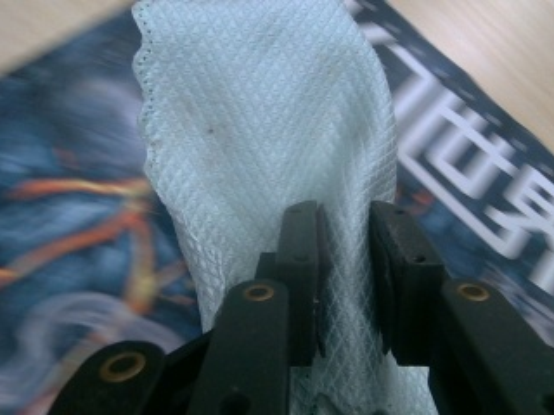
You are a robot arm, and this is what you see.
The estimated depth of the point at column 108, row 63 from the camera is 120 millimetres.
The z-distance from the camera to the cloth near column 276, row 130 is 102 millimetres.
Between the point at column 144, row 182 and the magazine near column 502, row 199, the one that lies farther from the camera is the magazine near column 502, row 199.
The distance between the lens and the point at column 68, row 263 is 102 millimetres.
